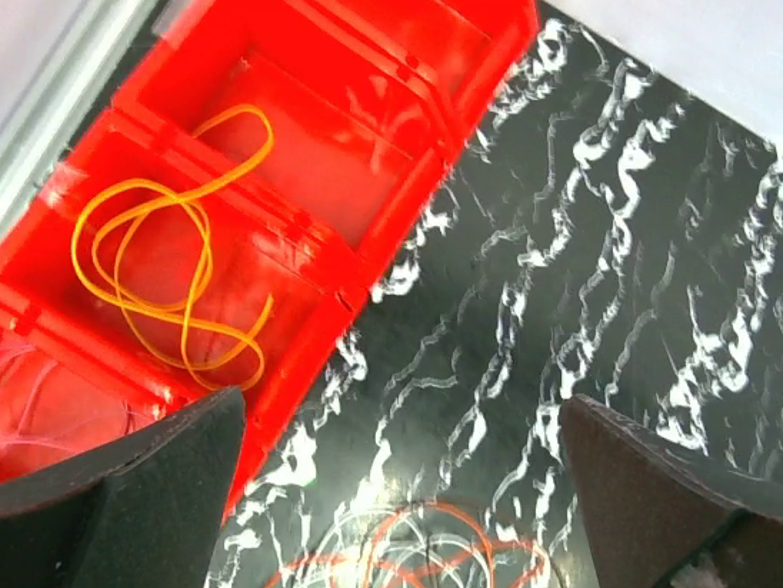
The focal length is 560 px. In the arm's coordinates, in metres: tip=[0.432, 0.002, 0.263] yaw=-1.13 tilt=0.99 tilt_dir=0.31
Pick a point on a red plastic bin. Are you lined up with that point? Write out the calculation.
Red plastic bin: pixel (15, 392)
Spot straight below the gripper: (333, 399)
Gap right in the image ≈ -0.203 m
Gap up in the image ≈ 0.002 m
Image right, in the arm's axes = (cos(yaw), sin(yaw)) = (cos(-1.13), sin(-1.13)) = (0.427, -0.904)
Image up, in the arm's axes = (-sin(yaw), cos(yaw)) = (0.904, 0.427)
Move = gap right × image right + gap up × image up = -0.203 × (0.427, -0.904) + 0.002 × (0.904, 0.427) = (-0.085, 0.184) m
Target = tip + move = (0.432, 0.002) + (-0.085, 0.184) = (0.347, 0.186) m
Distance to move = √((-0.085)² + 0.184²) = 0.203 m
Lined up (within 0.02 m)? 0.203 ≥ 0.02, so no
